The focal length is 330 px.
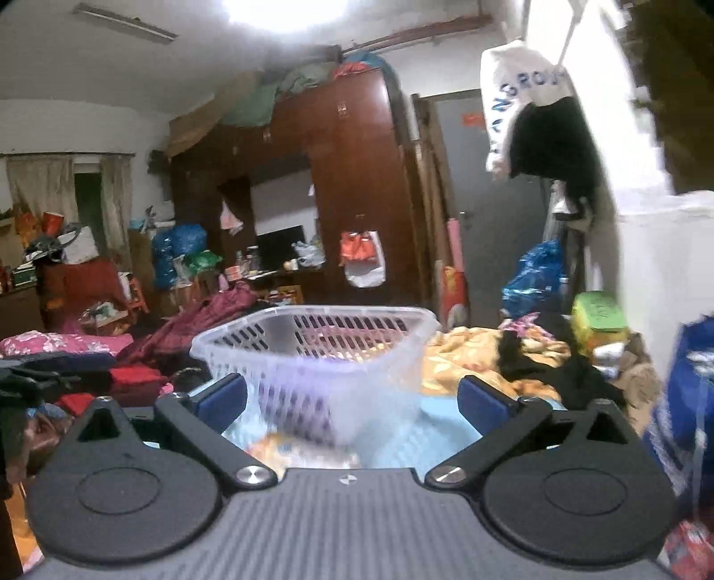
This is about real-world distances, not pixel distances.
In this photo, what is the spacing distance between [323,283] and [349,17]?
2.634 meters

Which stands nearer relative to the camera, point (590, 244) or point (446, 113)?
point (590, 244)

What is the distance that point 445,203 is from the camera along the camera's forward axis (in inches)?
106.10

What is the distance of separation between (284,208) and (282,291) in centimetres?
100.6

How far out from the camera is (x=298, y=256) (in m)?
3.067

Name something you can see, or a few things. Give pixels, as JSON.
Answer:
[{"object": "clear basket", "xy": [313, 353]}]

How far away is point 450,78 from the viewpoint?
2504mm

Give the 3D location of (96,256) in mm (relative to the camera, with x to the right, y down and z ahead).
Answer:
(-2523, -409, 2534)

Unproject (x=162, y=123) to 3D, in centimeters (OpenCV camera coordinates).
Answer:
(-259.1, -236.1, 352.6)

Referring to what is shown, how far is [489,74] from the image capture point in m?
1.025

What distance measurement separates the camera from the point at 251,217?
3.586m

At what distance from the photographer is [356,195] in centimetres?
257.8

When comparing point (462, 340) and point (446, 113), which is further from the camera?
point (446, 113)

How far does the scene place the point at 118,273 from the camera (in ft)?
9.413

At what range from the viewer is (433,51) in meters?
2.487

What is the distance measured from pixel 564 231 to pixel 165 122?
15.431 ft

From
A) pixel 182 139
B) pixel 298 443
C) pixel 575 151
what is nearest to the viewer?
pixel 298 443

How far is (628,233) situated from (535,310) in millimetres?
638
